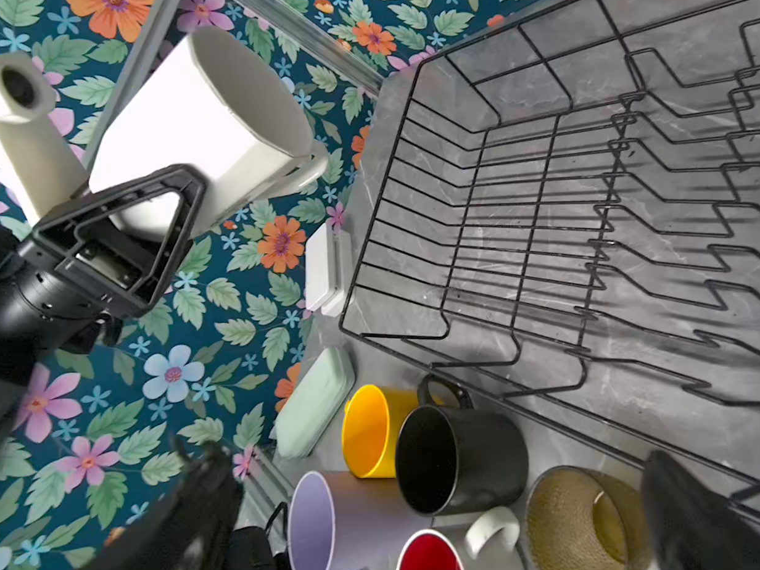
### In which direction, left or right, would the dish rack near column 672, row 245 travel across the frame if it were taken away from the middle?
Right.

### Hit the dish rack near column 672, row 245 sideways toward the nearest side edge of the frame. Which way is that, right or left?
Right.

